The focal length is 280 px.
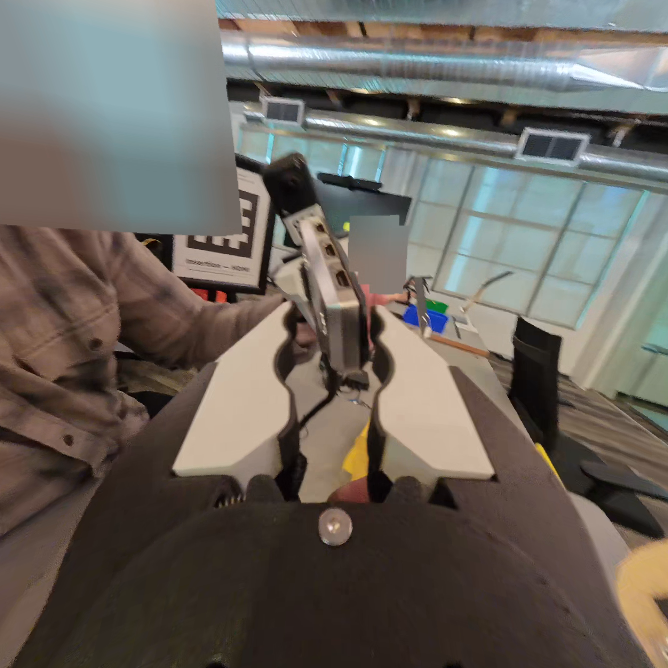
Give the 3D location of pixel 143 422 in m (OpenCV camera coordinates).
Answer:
(-0.341, 0.158, 0.500)

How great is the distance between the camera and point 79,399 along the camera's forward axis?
12.51 inches

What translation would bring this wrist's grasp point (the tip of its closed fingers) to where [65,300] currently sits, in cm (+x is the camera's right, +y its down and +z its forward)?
(-28.8, -2.1, 14.8)

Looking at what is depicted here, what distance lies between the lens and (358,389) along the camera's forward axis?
35.04 inches

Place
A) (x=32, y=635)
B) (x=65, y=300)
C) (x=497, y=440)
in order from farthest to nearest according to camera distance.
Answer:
(x=65, y=300)
(x=497, y=440)
(x=32, y=635)

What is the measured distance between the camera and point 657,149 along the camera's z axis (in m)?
3.363

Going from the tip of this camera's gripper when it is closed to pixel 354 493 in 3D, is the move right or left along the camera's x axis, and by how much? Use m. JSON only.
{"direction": "right", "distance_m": 0.027}

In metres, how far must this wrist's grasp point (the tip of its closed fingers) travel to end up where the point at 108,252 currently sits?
0.355

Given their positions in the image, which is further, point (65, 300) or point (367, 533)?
point (65, 300)

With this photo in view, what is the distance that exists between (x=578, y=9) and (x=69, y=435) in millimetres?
3193

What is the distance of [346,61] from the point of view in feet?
8.988

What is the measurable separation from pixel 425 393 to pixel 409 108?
5.123m

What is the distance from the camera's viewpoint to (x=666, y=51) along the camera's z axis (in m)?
2.061

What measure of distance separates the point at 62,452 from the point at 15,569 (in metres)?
0.099

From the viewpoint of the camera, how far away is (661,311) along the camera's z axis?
375.6 cm

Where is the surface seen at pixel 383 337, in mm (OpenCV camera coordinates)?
(19, 1, 108)

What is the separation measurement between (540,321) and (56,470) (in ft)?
18.235

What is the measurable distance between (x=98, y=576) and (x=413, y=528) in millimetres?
54

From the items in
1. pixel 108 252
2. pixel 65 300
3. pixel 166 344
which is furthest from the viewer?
pixel 166 344

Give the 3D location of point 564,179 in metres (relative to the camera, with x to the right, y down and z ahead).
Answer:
(3.365, -2.250, 4.086)

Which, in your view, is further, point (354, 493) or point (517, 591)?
point (354, 493)

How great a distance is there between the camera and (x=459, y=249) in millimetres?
4732

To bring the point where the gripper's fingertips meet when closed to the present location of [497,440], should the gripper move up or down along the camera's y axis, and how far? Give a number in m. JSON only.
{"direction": "down", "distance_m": 0.041}

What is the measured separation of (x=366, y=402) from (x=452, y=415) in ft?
2.514

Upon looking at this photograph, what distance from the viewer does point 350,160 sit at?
4.956 meters

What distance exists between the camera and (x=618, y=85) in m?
2.177

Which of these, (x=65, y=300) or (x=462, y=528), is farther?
(x=65, y=300)
